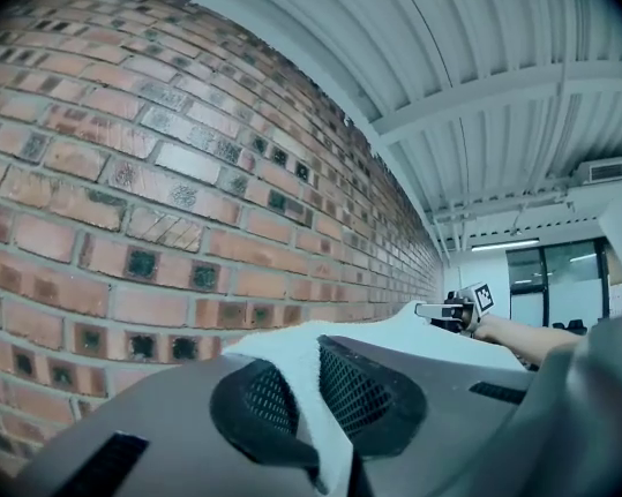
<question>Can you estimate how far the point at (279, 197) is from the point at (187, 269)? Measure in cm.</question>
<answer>24.1 centimetres</answer>
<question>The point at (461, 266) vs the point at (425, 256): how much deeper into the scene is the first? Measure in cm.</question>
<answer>138.8 centimetres</answer>
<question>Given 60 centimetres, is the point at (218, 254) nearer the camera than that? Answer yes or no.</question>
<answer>Yes</answer>
